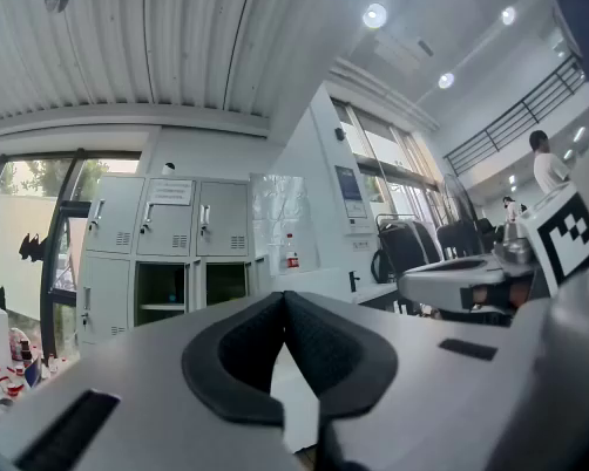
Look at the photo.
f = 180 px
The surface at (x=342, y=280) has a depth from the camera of 1016 mm.
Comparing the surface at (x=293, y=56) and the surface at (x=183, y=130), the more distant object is the surface at (x=183, y=130).
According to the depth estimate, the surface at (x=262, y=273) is 716 mm from the camera.
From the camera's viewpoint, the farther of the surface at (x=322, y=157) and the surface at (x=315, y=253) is the surface at (x=322, y=157).
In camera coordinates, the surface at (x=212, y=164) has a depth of 1388 mm.
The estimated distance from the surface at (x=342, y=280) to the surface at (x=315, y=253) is 239 mm.
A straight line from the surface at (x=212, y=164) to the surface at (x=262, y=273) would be 1186 mm long.
